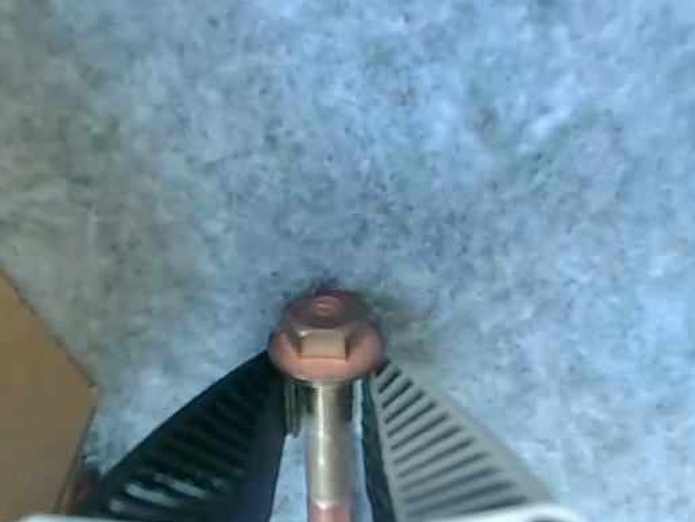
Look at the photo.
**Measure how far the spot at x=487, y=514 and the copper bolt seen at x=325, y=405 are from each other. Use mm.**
44

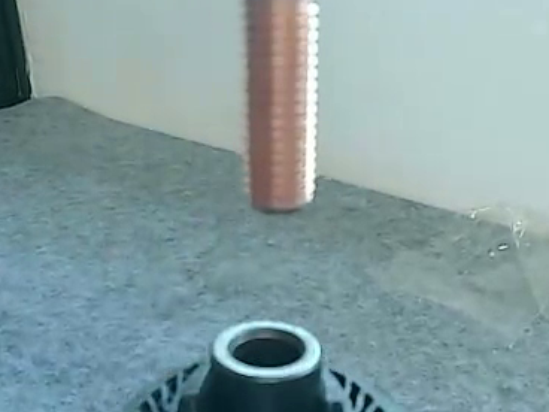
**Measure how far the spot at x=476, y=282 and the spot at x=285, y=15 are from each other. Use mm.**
358

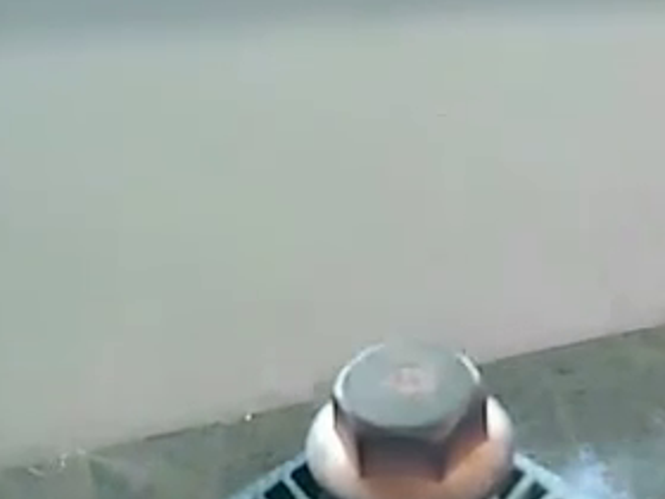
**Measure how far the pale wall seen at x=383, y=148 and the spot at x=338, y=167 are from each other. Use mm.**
25

